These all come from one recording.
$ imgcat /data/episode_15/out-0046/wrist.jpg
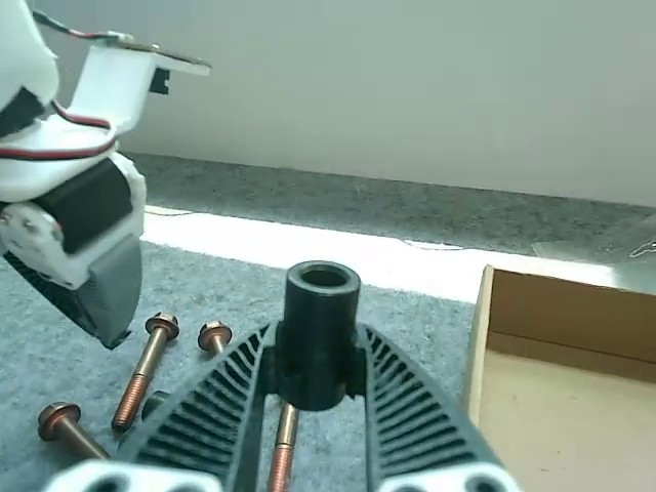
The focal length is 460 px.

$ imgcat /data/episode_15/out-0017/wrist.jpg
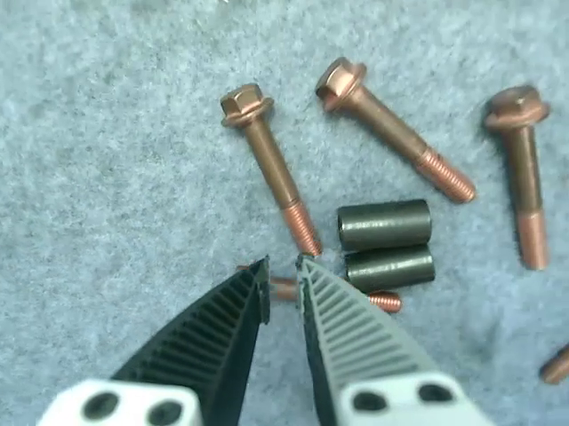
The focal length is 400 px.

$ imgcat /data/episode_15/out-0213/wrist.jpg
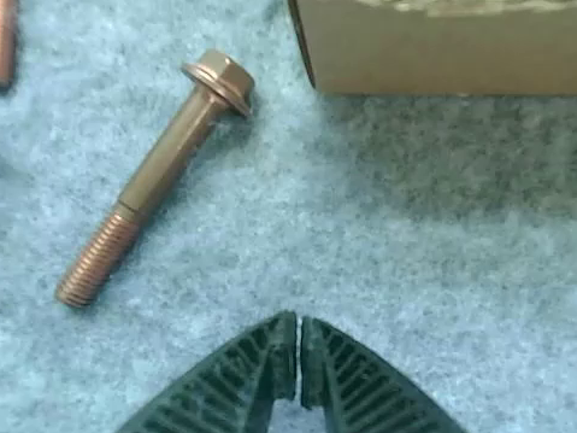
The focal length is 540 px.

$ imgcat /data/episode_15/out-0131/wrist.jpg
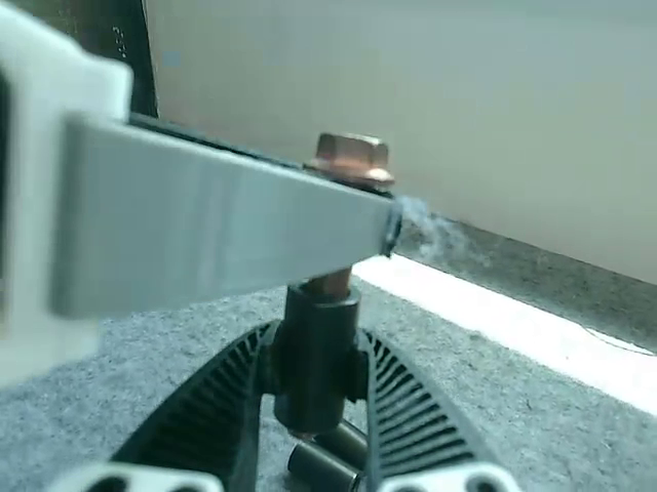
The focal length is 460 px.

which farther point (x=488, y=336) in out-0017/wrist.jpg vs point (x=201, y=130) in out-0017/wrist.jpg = Point (x=488, y=336) in out-0017/wrist.jpg.
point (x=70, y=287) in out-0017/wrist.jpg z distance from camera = 18.8 cm.
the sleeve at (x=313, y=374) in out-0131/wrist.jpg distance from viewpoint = 11.6 cm.
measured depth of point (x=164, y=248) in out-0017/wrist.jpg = 17.8 cm.
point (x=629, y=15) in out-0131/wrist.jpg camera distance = 36.0 cm.
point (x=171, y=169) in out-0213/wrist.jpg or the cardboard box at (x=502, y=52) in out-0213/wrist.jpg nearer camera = The cardboard box at (x=502, y=52) in out-0213/wrist.jpg.
